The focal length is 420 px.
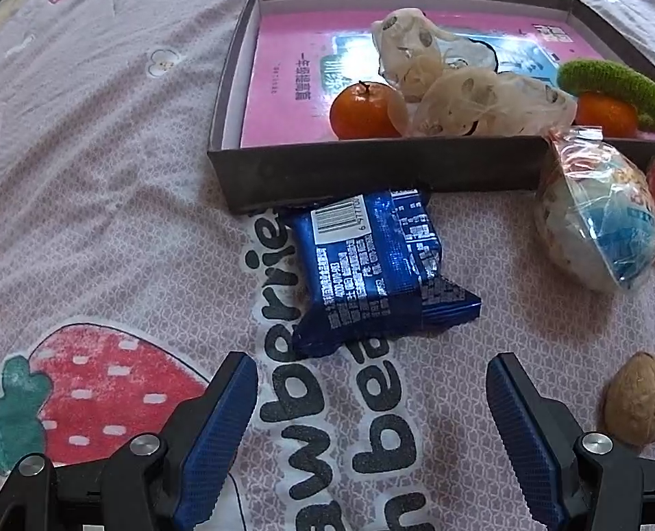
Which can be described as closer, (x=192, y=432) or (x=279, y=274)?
(x=192, y=432)

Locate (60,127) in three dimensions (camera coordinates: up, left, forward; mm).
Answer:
(87, 179, 228)

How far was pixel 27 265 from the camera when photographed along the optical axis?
179 millimetres

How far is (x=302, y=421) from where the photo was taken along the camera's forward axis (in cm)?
13.9

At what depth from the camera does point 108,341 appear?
0.15 m

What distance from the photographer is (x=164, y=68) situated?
26.2cm

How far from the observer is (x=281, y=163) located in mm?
177

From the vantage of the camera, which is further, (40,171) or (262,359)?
(40,171)

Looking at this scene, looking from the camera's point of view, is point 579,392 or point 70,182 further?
point 70,182

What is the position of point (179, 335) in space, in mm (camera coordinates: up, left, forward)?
(-27, 58, 157)

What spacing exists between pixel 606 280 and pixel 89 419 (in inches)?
7.73

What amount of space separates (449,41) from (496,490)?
0.589ft

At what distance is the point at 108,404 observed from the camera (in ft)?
0.45

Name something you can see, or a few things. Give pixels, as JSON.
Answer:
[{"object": "box", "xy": [383, 180]}]

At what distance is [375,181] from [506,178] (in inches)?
2.53

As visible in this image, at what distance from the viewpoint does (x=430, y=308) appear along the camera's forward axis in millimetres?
147

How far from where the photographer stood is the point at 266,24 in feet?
0.98

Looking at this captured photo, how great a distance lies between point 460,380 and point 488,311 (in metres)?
0.03
